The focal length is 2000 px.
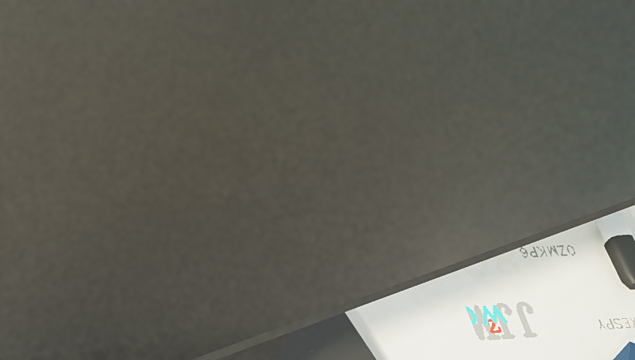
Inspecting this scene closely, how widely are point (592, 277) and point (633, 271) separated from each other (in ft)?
0.076

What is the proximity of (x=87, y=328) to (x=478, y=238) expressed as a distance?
244mm

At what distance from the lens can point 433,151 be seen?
0.828 m

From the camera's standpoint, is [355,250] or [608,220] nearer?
[355,250]

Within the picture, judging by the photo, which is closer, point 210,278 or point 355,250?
point 210,278

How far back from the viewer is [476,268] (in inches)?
43.89

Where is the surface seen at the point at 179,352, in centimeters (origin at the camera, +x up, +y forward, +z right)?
(-7.3, 85.4, -5.9)

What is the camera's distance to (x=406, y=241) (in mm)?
900

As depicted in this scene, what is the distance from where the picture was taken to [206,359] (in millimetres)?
881

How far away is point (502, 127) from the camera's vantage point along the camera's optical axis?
33.46 inches

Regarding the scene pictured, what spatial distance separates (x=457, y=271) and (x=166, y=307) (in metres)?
0.333

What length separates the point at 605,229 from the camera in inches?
45.64

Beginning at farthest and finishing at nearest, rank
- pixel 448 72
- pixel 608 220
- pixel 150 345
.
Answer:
1. pixel 608 220
2. pixel 150 345
3. pixel 448 72

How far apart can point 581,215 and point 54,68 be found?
1.540 feet

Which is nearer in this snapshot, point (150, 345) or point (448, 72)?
point (448, 72)

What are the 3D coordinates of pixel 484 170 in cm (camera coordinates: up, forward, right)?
(0.4, 88.1, 7.3)

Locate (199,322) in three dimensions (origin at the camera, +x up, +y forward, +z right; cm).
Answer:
(-5.9, 83.8, -4.9)

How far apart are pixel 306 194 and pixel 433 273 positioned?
0.607 feet

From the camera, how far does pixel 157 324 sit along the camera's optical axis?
0.814 metres

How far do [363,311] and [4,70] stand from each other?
0.504 m

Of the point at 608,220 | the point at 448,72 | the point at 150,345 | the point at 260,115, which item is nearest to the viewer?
the point at 260,115

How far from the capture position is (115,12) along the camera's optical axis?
593 mm

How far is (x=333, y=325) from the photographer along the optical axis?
3.405ft
